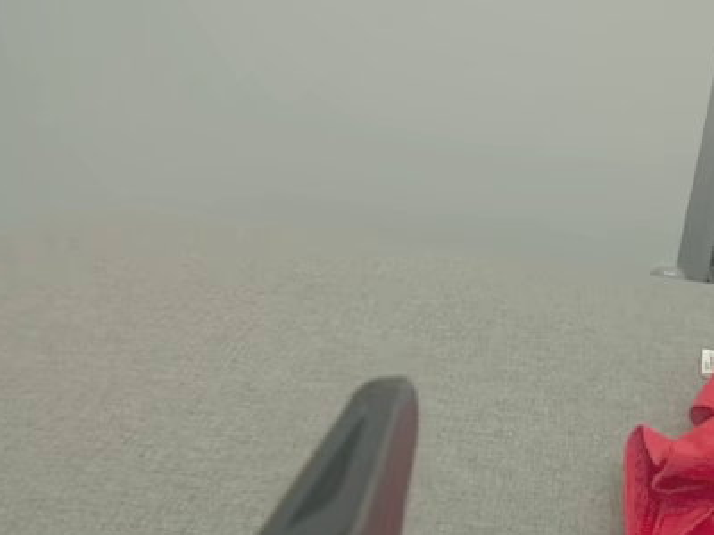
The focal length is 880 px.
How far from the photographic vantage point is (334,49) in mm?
764

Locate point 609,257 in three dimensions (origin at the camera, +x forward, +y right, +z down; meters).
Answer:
(0.781, 0.222, -0.008)

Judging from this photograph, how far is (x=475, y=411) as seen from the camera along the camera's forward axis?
35.7 centimetres

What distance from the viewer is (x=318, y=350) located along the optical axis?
0.40 m

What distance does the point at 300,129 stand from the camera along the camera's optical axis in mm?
807

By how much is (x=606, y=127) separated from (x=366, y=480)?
27.08 inches

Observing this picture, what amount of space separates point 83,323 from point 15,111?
501 mm

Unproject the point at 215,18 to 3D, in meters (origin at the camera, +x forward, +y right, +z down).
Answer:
(0.780, -0.113, -0.203)

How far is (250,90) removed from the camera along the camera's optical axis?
80.3 centimetres

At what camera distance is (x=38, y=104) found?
865 mm

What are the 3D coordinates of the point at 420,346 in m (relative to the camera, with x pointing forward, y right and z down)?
(0.405, 0.027, 0.036)

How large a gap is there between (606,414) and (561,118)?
433 mm

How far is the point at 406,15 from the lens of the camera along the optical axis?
73.3cm

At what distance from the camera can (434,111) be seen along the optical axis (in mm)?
764

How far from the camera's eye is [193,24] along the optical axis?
0.79 metres
